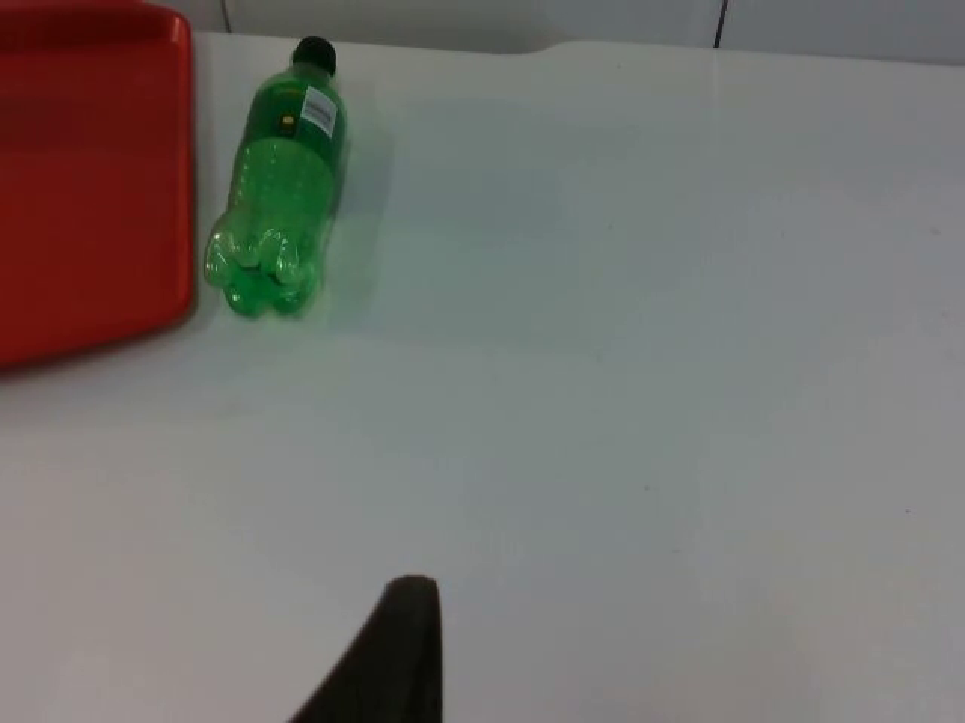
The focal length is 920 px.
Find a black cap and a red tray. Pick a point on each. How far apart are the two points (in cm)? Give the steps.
Black cap: at (314, 54), depth ≈ 63.0 cm
Red tray: at (76, 196), depth ≈ 59.5 cm
Gap across the image ≈ 18.0 cm
Depth gap = 63.0 − 59.5 = 3.5 cm
Straight-line distance = √(gap across the image² + depth gap²) = √(18.0² + 3.5²) = 18.3 cm
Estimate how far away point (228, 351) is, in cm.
50.9
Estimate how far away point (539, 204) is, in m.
0.586
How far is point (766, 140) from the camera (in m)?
0.625
